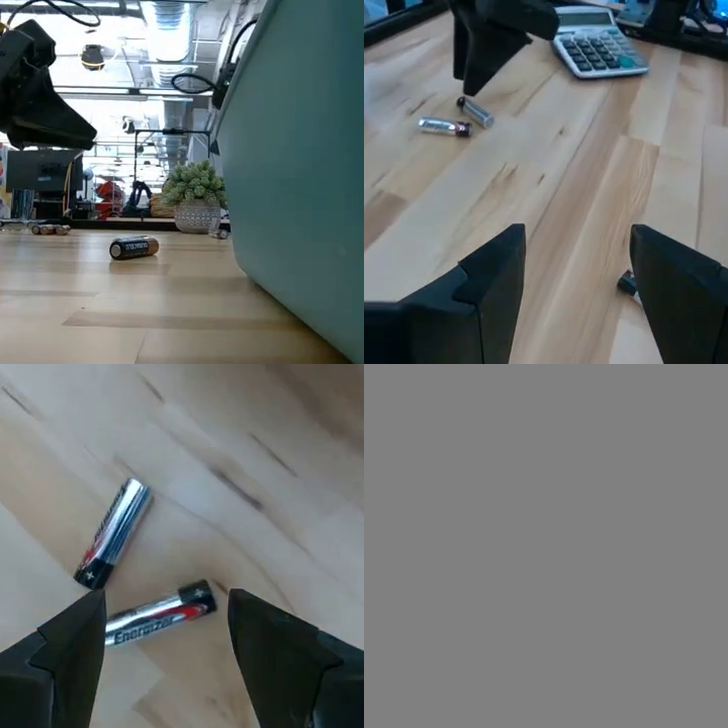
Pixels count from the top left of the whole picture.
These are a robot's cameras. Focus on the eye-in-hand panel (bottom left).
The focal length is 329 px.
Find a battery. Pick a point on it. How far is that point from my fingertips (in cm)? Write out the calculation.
Where the fingertips would meet: pixel (167, 603), depth ~ 10.9 cm
Battery: pixel (154, 617), depth ~ 13.7 cm
Forward = object depth - fingertip depth = 13.7 - 10.9 = 2.8 cm
Right of the fingertips ~ -0.3 cm
Down from the fingertips ~ 1.0 cm
Straight-line distance = sqrt(forward**2 + right**2 + down**2) = sqrt(2.8**2 + (-0.3)**2 + 1.0**2) = 3.0 cm
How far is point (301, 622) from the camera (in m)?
0.078
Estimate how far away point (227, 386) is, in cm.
14.3
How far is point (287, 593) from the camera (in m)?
0.137
